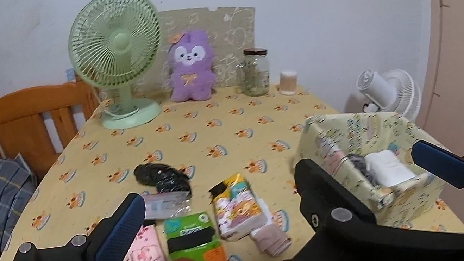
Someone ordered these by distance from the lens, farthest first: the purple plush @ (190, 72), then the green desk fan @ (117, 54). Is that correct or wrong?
correct
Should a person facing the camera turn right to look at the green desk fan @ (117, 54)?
yes
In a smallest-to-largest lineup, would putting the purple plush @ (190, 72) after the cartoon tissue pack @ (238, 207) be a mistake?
no
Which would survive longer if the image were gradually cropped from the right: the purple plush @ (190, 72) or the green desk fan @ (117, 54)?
the green desk fan
